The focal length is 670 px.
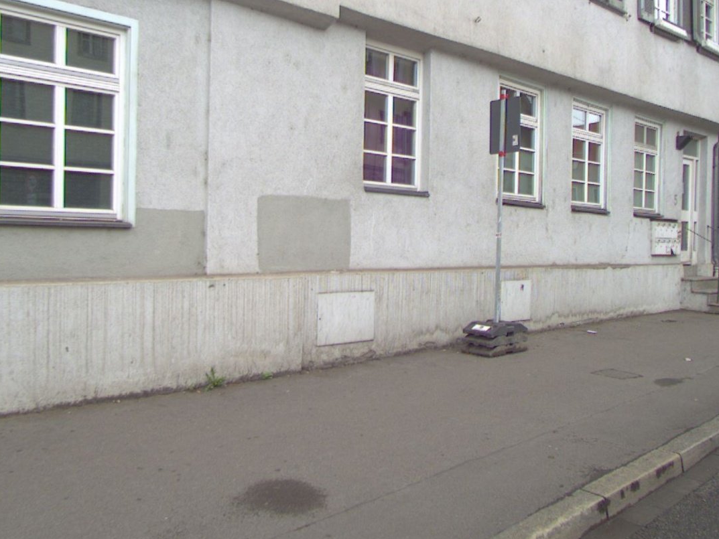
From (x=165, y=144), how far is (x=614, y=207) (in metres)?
8.04

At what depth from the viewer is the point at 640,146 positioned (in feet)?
39.5

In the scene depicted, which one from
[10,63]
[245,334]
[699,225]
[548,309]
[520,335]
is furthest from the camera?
[699,225]

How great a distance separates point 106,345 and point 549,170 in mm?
7040

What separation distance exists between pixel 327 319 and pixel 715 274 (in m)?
9.90

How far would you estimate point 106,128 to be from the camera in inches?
212

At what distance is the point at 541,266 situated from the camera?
31.6 ft

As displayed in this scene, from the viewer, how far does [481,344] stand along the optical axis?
26.0ft

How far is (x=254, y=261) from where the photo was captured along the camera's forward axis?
6.31 metres

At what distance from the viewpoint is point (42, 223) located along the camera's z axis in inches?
196

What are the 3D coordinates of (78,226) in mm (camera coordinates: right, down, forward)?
(-2255, -328, 5157)

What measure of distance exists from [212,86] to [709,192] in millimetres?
11743

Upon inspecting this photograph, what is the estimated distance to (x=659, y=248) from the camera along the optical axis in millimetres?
12307

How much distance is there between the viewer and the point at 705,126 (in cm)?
1365

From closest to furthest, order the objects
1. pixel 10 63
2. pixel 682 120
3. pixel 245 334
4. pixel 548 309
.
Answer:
pixel 10 63 < pixel 245 334 < pixel 548 309 < pixel 682 120

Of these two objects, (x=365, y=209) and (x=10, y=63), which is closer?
(x=10, y=63)

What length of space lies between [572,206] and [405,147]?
3456mm

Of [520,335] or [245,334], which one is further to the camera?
[520,335]

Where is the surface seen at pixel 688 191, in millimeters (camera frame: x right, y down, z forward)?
(6683, -1546, 14075)

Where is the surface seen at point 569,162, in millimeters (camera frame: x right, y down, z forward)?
(3157, -1570, 10270)

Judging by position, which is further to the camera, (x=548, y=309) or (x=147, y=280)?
(x=548, y=309)

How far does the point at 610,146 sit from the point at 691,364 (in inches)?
185

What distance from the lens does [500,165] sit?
8273 millimetres
